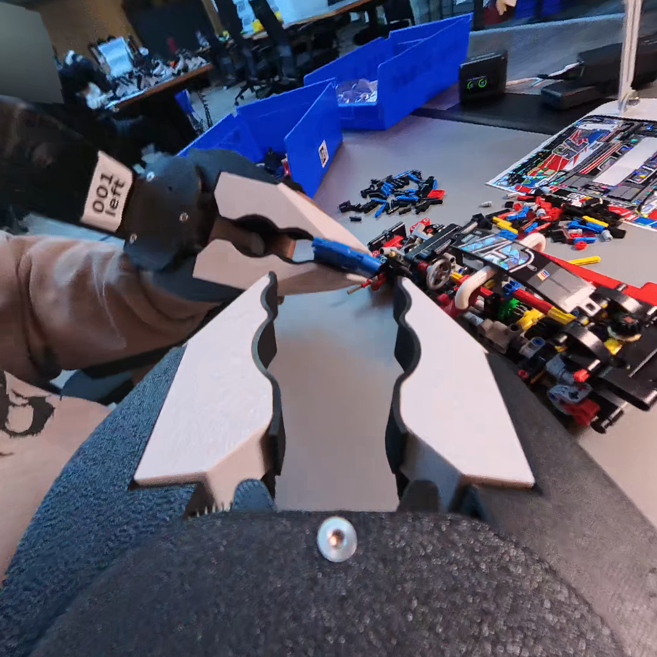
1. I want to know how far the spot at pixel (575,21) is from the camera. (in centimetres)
Somewhere near 293.8 centimetres.
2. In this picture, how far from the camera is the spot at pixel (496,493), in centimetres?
6.1 centimetres.
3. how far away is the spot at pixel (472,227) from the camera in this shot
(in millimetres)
Maybe 231 millimetres.
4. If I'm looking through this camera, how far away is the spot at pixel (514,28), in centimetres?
It's about 340.5 centimetres away.
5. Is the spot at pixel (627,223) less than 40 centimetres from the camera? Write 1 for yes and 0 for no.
1
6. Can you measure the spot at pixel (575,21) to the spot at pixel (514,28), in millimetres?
Close to 674 millimetres.
